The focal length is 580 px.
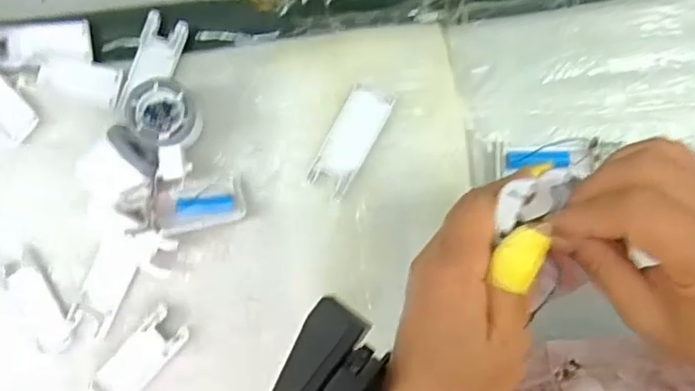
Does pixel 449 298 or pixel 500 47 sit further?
pixel 500 47

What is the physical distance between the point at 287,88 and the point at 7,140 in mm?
287

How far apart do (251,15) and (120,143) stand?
170mm

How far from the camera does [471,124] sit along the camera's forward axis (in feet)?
1.66

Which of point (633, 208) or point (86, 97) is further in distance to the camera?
point (86, 97)

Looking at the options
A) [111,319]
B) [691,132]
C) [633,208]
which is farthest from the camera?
[111,319]

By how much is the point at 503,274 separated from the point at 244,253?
1.047 ft

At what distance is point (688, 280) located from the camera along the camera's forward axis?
235 millimetres

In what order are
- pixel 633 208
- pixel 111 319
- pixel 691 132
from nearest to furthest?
pixel 633 208
pixel 691 132
pixel 111 319

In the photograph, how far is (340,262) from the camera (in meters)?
0.51

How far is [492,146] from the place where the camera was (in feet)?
1.64

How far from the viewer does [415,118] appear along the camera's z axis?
506 mm

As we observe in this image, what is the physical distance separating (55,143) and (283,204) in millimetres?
234

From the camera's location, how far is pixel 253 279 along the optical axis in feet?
1.72

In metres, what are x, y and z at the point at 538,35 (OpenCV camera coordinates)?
(0.165, -0.139, 0.502)

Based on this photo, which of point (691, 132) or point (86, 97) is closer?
point (691, 132)

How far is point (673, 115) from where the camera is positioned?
48.3 centimetres

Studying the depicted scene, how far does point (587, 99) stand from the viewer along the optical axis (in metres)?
0.50

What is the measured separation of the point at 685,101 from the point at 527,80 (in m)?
0.13

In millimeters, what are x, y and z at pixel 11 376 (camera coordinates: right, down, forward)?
(-322, 174, 557)

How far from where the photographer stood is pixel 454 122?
1.654 feet

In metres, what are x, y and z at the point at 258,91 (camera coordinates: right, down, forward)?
(-0.082, -0.095, 0.533)
